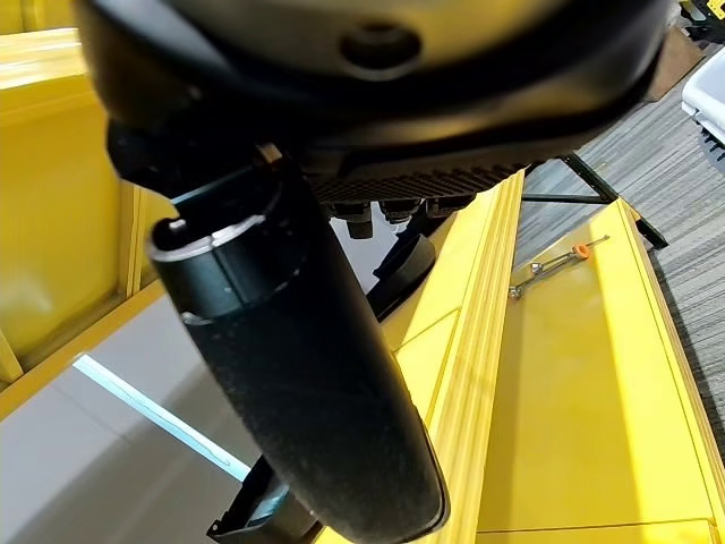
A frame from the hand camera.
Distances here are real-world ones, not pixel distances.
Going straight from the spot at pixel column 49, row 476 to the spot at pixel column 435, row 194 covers 1.02 metres.
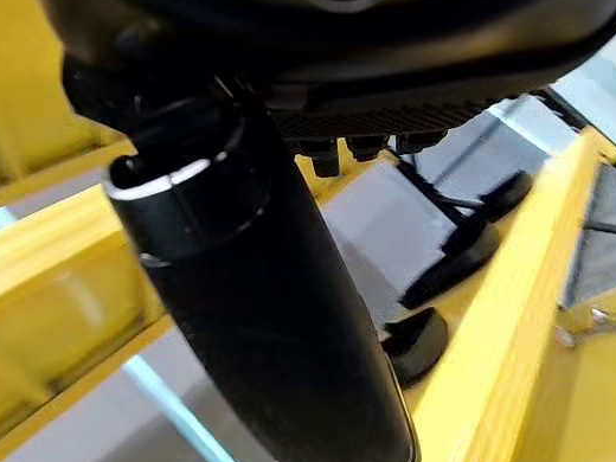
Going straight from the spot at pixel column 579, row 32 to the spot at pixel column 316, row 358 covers 0.07 metres.
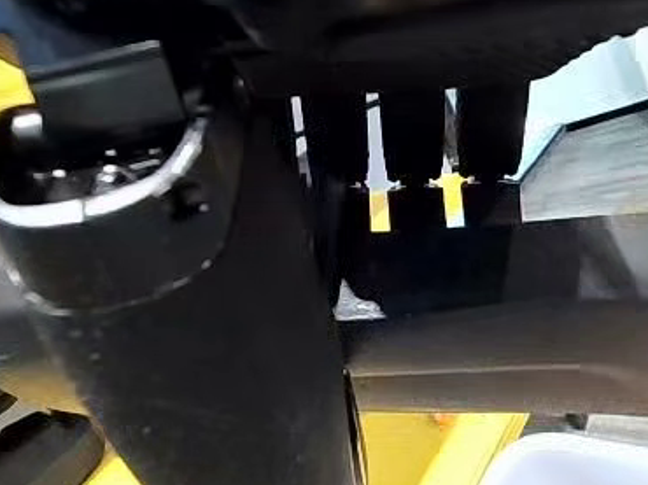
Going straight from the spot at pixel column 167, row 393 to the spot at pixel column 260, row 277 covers 0.02 metres.
